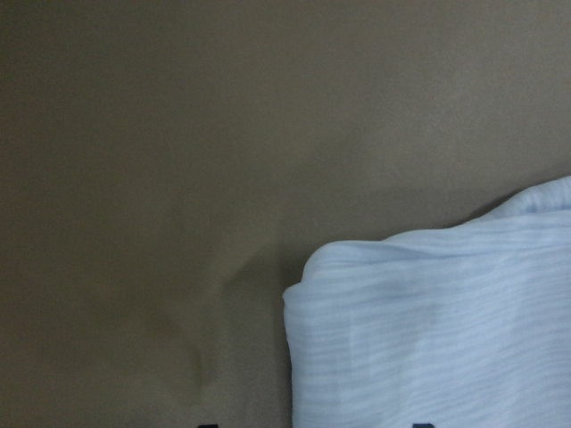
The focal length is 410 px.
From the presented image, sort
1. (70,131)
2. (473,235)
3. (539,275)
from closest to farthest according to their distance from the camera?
(70,131) < (473,235) < (539,275)

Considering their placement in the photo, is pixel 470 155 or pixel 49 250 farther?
pixel 470 155

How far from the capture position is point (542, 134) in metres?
0.201

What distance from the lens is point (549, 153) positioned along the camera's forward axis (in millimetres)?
203

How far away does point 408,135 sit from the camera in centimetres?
18.2

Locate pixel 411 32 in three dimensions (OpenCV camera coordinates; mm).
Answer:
(54, -80, 180)

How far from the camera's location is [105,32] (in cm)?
14.8

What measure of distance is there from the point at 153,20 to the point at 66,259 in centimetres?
9.3

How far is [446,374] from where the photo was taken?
0.172 m

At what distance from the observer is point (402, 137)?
0.596ft

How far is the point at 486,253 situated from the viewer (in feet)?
0.573

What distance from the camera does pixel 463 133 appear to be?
0.189 m

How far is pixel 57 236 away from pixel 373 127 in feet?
0.429

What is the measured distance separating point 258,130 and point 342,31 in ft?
0.180

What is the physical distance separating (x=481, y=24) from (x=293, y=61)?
0.092 m

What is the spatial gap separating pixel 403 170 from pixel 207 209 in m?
0.087

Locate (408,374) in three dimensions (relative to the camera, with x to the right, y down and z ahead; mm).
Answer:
(48, 62, 162)

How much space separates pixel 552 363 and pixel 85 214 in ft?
0.730

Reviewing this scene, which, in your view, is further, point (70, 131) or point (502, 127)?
point (502, 127)

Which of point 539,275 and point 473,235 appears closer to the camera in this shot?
point 473,235

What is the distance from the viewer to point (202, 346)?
0.536ft

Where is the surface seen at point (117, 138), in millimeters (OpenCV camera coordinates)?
(-62, -28, 151)

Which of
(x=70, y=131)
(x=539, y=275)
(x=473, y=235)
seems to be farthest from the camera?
(x=539, y=275)
